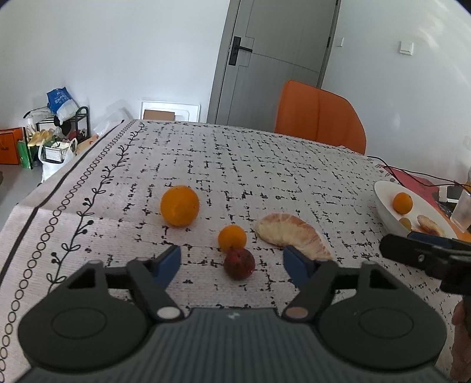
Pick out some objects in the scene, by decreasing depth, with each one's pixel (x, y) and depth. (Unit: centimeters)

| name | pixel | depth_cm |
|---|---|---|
| gray door | [273, 43] | 136.2 |
| black metal rack | [83, 112] | 135.4 |
| blue plastic bag | [61, 103] | 115.1 |
| orange chair | [305, 111] | 76.6 |
| white bowl | [385, 191] | 32.5 |
| orange fruit | [402, 203] | 30.3 |
| small yellow fruit | [406, 222] | 25.2 |
| brown white oval slice | [279, 229] | 21.4 |
| orange fruit | [180, 205] | 19.2 |
| orange fruit | [232, 236] | 18.4 |
| dark red round fruit | [239, 264] | 16.2 |

